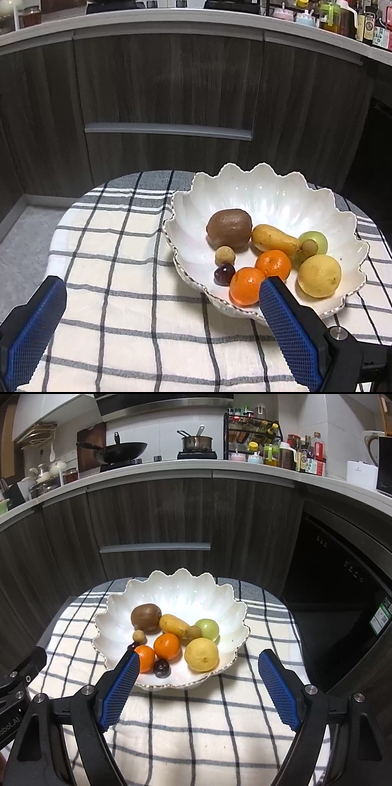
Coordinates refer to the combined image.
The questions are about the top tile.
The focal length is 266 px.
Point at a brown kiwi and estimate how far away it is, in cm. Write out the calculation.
Location: (229, 228)
Edge pixels: (206, 229), (252, 229)
Span in the image = 252 − 206 = 46 px
Actual span ≈ 6.3 cm
Distance = focal length × actual span ÷ span in the image = 266 × 6.3 ÷ 46 = 36.4 cm
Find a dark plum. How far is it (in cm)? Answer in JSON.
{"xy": [224, 273], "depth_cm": 31.0}
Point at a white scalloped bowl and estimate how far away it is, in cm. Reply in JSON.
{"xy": [269, 189], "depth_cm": 41.9}
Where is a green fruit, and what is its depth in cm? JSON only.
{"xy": [316, 238], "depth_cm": 31.3}
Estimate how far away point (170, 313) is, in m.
0.298
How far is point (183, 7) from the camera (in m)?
0.676
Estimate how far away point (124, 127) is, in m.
0.877
